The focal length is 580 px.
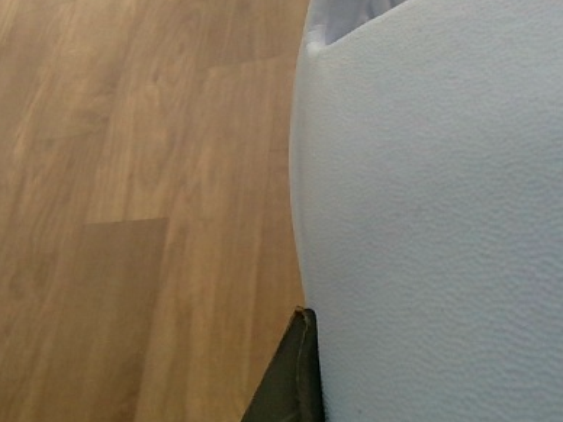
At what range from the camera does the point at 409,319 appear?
6.6cm

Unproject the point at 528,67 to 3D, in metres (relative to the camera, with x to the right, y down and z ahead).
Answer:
(0.026, -0.015, 0.061)

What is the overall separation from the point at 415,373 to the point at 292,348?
1.7 cm

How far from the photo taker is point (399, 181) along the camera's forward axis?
6.8 centimetres

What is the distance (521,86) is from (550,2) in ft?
0.033

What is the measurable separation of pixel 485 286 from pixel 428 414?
15 mm

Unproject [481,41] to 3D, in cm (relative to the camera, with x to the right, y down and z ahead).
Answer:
(2.2, -1.9, 6.5)

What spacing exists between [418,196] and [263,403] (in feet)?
0.103

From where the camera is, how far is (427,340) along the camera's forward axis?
0.212 feet

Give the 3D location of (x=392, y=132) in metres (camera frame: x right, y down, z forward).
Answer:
(0.013, -0.009, 0.070)

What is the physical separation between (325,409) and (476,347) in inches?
0.82

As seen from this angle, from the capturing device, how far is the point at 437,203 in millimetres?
65

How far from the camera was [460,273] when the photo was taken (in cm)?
6.3

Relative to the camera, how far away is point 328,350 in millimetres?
79

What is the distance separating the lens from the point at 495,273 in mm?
61

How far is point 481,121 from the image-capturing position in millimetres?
63

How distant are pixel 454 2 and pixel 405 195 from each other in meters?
0.024

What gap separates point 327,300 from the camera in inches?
3.11
